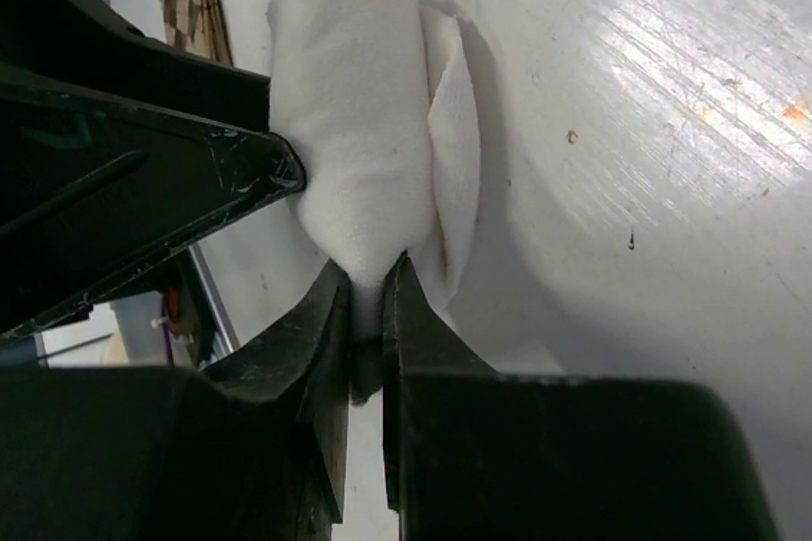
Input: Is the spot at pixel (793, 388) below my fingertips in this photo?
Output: yes
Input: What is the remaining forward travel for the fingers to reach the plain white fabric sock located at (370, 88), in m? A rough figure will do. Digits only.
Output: 0.03
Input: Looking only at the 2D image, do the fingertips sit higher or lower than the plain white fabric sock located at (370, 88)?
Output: lower
